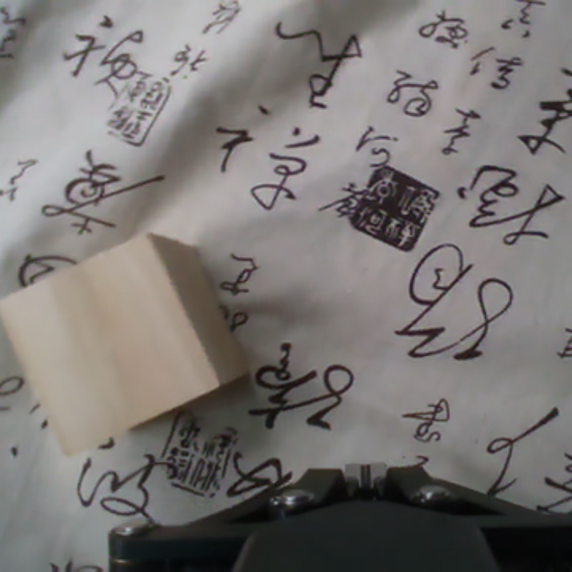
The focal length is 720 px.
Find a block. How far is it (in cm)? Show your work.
Pixel: (126, 347)
Endpoints: (85, 261), (158, 414)
Size in pixels = √((158 - 85)² + (414 - 261)²) = 170 px
Actual size ≈ 5.9 cm
Distance from the camera = focal length × actual size / size in pixels = 720 × 5.9 / 170 = 25.0 cm
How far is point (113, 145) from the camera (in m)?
0.306
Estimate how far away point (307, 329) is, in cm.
30.5
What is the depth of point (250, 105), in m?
0.307
